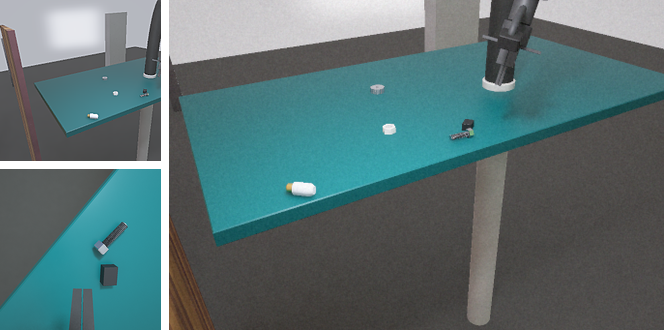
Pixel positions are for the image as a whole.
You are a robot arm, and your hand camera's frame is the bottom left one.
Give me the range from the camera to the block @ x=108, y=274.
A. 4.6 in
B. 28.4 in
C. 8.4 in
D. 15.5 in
C

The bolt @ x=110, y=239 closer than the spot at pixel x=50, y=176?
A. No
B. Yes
B

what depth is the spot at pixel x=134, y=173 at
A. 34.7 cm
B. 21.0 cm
B

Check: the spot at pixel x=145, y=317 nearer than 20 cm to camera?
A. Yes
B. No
B

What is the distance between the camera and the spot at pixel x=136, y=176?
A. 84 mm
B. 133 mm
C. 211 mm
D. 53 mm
C

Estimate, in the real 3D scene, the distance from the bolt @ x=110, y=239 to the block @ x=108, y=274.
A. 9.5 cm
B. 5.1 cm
B

